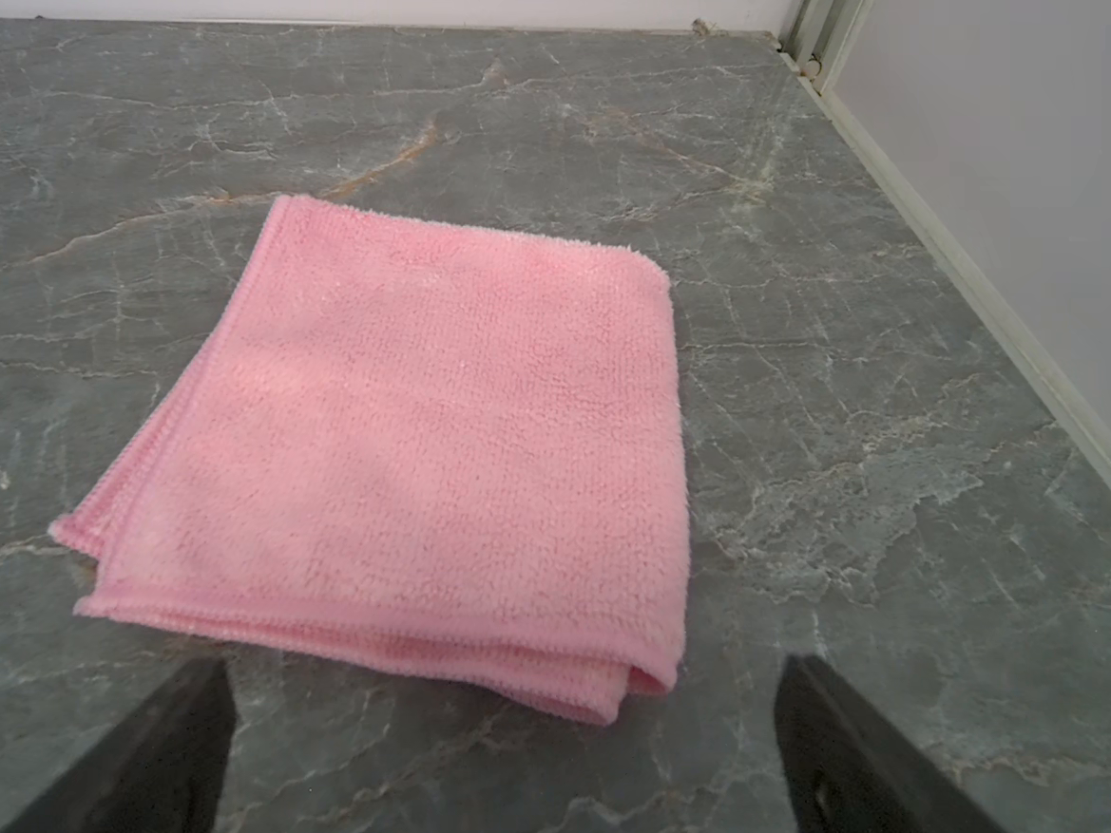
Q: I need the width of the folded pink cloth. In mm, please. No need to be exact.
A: 164 millimetres
